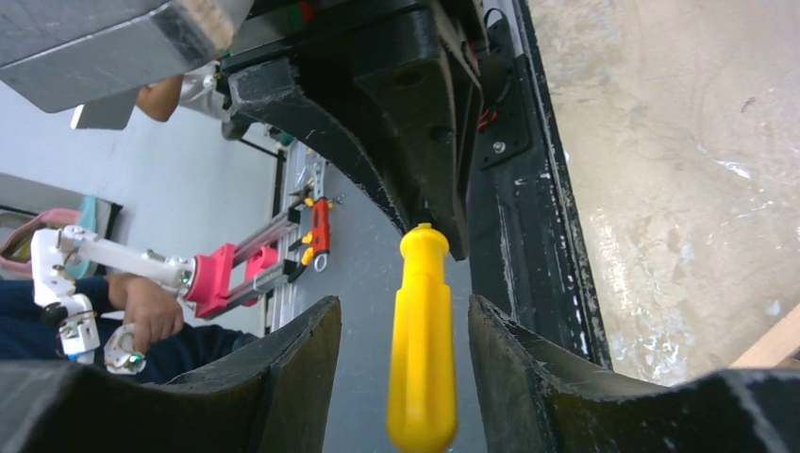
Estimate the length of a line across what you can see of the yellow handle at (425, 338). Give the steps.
Real span ≈ 1.7 cm
Endpoints: (392, 338), (452, 338)
Span in the image = 452 - 392 = 60 px
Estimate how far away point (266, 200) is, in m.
2.56
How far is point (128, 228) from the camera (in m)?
2.10
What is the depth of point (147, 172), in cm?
221.4
